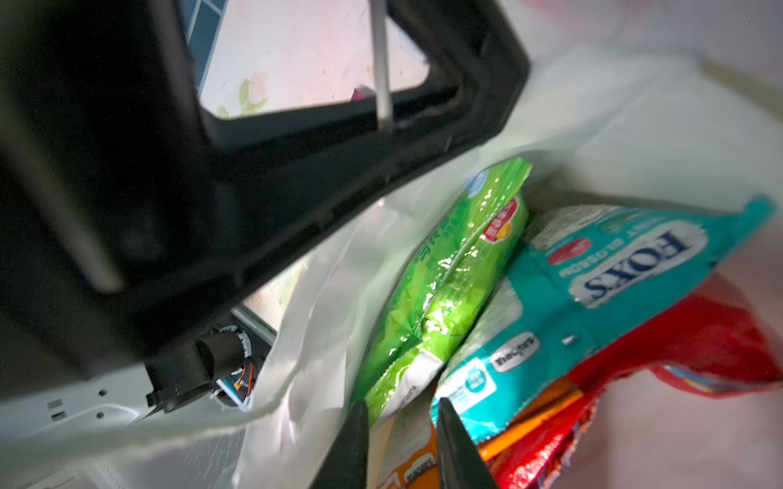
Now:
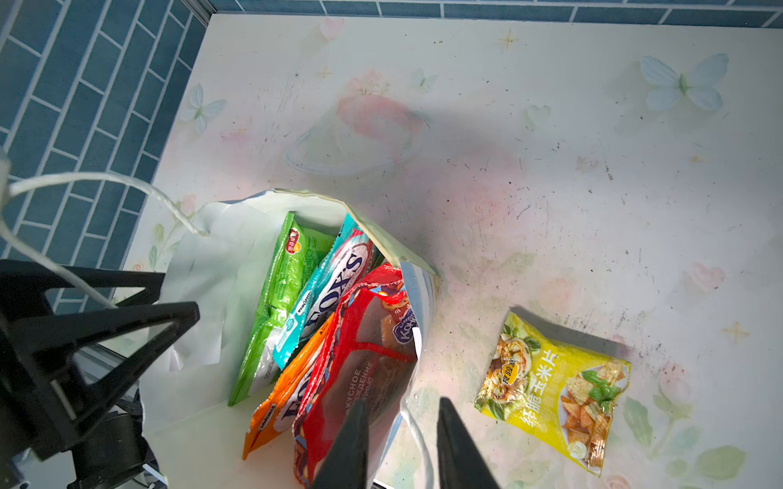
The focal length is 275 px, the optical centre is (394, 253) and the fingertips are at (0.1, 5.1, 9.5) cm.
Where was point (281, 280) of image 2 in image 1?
[454, 282]
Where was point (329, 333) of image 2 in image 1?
[561, 429]
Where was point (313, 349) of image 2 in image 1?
[522, 439]
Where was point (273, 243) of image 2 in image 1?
[447, 206]
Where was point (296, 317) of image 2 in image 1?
[492, 373]
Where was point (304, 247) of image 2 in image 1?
[514, 232]
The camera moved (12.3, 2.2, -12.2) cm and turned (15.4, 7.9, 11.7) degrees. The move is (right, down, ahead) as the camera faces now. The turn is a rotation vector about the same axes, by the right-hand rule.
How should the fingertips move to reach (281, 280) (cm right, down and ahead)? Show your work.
In image 1: (454, 282)
Lens distortion: small
Corrected for the turn = (454, 282) rotated by (-15.4, -7.9, -11.7) degrees = (430, 349)
Shift in x = 430 - 281 = 149 px
Pixels from centre = 430 - 394 = 36 px
Depth = (focal length · move right - pixels from centre · move ahead) / shift = (275 · 12.3 - 36 · (-12.2)) / 149 = (3382.5 - (-439.2)) / 149 = 3821.7 / 149 = 25.6 cm
Right of the camera = (x - centre x) · depth / focal length = (281 - 394) · 25.6 / 275 = -10.5 cm
Down from the camera = (y - centre y) · depth / focal length = (280 - 253) · 25.6 / 275 = 2.5 cm
From the fingertips = (right, down, depth) - fingertips = (-10.5, 2.5, 25.6) - (0.1, 5.1, 9.5) = (-10.6, -2.6, 16.1) cm
Between the fingers? no
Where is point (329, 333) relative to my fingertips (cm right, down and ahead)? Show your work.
In image 1: (561, 429)
Lens distortion: small
Corrected for the turn = (561, 429) rotated by (-15.4, -7.9, -11.7) degrees = (585, 490)
Shift in x = 585 - 329 = 256 px
Pixels from centre = 585 - 394 = 191 px
Depth = (focal length · move right - pixels from centre · move ahead) / shift = (275 · 12.3 - 191 · (-12.2)) / 256 = (3382.5 - (-2330.2)) / 256 = 5712.7 / 256 = 22.3 cm
Right of the camera ≈ -5.3 cm
Down from the camera ≈ 6.0 cm
From the fingertips = (right, down, depth) - fingertips = (-5.3, 6.0, 22.3) - (0.1, 5.1, 9.5) = (-5.4, 0.9, 12.8) cm
Between the fingers? no
